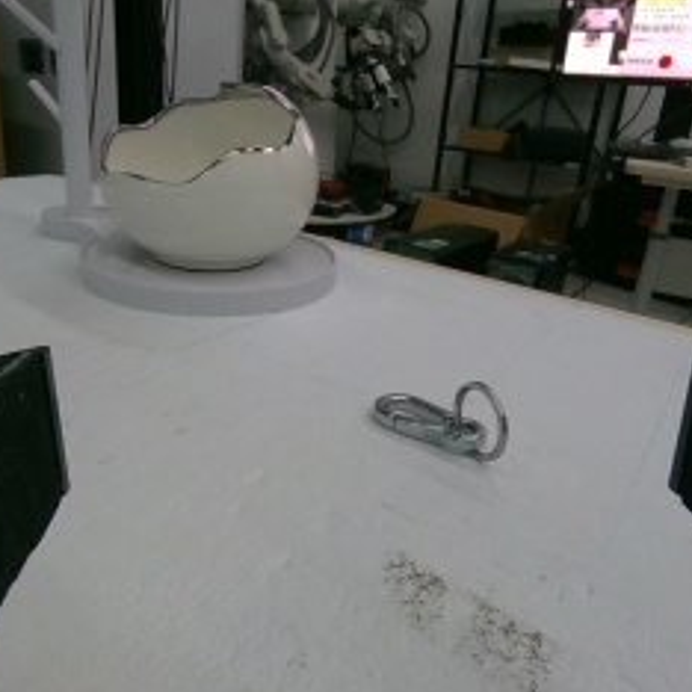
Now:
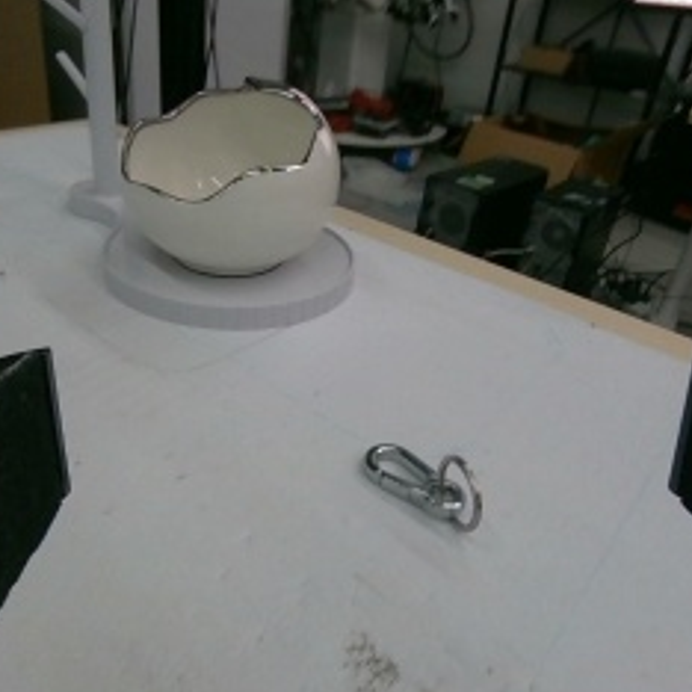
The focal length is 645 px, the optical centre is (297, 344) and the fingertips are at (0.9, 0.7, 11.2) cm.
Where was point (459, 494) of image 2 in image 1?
[478, 428]
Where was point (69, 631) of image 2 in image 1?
[71, 565]
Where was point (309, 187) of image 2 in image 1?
[289, 175]
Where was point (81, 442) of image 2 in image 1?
[71, 407]
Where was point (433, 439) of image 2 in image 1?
[440, 392]
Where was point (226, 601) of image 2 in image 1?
[245, 532]
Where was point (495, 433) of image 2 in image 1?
[502, 385]
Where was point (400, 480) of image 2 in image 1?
[415, 420]
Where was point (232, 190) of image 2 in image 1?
[214, 171]
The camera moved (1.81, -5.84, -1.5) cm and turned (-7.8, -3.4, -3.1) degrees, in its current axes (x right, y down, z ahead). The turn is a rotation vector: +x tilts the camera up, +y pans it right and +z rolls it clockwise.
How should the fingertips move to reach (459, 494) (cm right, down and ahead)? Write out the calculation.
Match in image 1: (478, 428)
Lens distortion: small
Without the rotation = (478, 428) rotated by (7.8, 3.4, 3.1) degrees = (516, 351)
Disparity in y = 351 - 494 = -143 px
Pixels from centre = 351 - 344 = 7 px
Depth = (focal length * move down - pixels from centre * move ahead) / disparity = (645 * (-5.84) - 7 * (-1.5)) / (-143) = (-3766.8 - (-10.5)) / (-143) = -3756.3 / (-143) = 26.3 cm
Right of the camera = (x - centre x) * depth / focal length = (459 - 297) * 26.3 / 645 = 6.6 cm
Down from the camera = (y - centre y) * depth / focal length = (494 - 344) * 26.3 / 645 = 6.1 cm
From the fingertips = (right, down, depth) - fingertips = (6.6, 6.1, 26.3) - (0.9, 0.7, 11.2) = (5.7, 5.4, 15.1) cm
If I closed now, would that point be between the fingertips? no
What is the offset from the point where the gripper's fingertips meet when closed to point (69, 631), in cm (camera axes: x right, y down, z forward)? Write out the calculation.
Match in image 1: (71, 565)
Lens distortion: small
Without the rotation = (71, 565) rotated by (7.8, 3.4, 3.1) degrees = (111, 457)
Disparity in y = 457 - 631 = -174 px
Pixels from centre = 457 - 344 = 113 px
Depth = (focal length * move down - pixels from centre * move ahead) / disparity = (645 * (-5.84) - 113 * (-1.5)) / (-174) = (-3766.8 - (-169.5)) / (-174) = -3597.3 / (-174) = 20.7 cm
Right of the camera = (x - centre x) * depth / focal length = (69 - 297) * 20.7 / 645 = -7.3 cm
Down from the camera = (y - centre y) * depth / focal length = (631 - 344) * 20.7 / 645 = 9.2 cm
From the fingertips = (right, down, depth) - fingertips = (-7.3, 9.2, 20.7) - (0.9, 0.7, 11.2) = (-8.2, 8.5, 9.5) cm
If I closed now, would that point be between the fingertips? no
